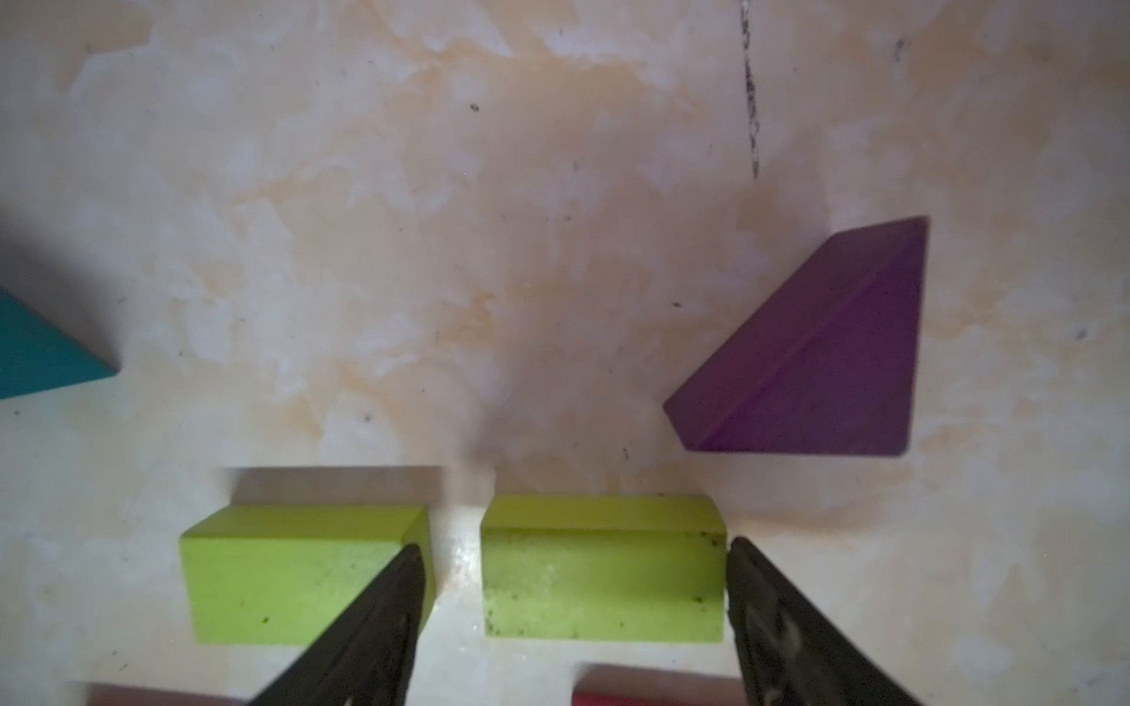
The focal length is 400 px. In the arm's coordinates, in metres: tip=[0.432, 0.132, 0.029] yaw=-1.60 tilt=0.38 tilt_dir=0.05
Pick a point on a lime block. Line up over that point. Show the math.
Lime block: pixel (603, 580)
Where the gripper would land: (569, 569)
Error right in the picture ~ 0.008 m
Error up in the picture ~ -0.002 m
Picture right, in the arm's axes = (cos(yaw), sin(yaw)) = (cos(-1.60), sin(-1.60)) = (-0.029, -1.000)
Picture up, in the arm's axes = (-sin(yaw), cos(yaw)) = (1.000, -0.029)
Move = error right * picture right + error up * picture up = 0.008 * (-0.029, -1.000) + (-0.002) * (1.000, -0.029) = (-0.002, -0.008) m
Target = tip + move = (0.432, 0.132) + (-0.002, -0.008) = (0.430, 0.124) m
Distance to move = sqrt((-0.002)**2 + (-0.008)**2) = 0.008 m
Already lined up (within 0.02 m)? 0.008 < 0.02, so yes
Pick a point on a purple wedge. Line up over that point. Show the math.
Purple wedge: pixel (818, 366)
Where the gripper would land: (569, 569)
Error right in the picture ~ 0.046 m
Error up in the picture ~ 0.049 m
Picture right, in the arm's axes = (cos(yaw), sin(yaw)) = (cos(-1.60), sin(-1.60)) = (-0.029, -1.000)
Picture up, in the arm's axes = (-sin(yaw), cos(yaw)) = (1.000, -0.029)
Move = error right * picture right + error up * picture up = 0.046 * (-0.029, -1.000) + 0.049 * (1.000, -0.029) = (0.048, -0.047) m
Target = tip + move = (0.432, 0.132) + (0.048, -0.047) = (0.480, 0.085) m
Distance to move = sqrt(0.048**2 + (-0.047)**2) = 0.067 m
Already lined up (within 0.02 m)? 0.067 >= 0.02, so no
